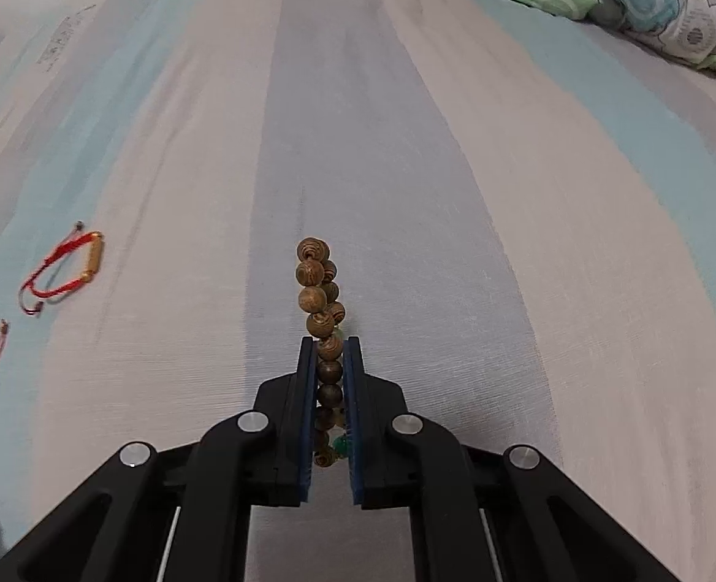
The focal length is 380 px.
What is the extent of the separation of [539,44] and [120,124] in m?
0.492

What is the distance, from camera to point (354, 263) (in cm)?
21.0

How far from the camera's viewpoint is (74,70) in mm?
416

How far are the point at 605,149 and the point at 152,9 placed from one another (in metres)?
0.750

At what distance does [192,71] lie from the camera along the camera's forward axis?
0.348 m

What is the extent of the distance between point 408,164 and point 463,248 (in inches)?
2.98

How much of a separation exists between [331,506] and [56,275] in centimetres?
25.1

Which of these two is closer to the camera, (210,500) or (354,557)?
(210,500)

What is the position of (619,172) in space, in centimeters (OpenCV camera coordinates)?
(20.8, -8.7, 23.4)

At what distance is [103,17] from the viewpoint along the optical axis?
49.7 cm

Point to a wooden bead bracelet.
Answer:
(321, 300)

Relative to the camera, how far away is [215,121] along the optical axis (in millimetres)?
292

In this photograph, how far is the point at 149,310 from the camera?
20.1 cm

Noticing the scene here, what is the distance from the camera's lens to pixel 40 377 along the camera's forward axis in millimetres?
180

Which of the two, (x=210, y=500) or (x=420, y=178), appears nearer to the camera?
(x=210, y=500)

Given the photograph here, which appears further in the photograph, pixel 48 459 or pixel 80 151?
pixel 80 151

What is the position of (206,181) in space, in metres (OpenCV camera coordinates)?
(-0.111, -0.079, 0.252)

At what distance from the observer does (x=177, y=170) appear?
0.861 ft
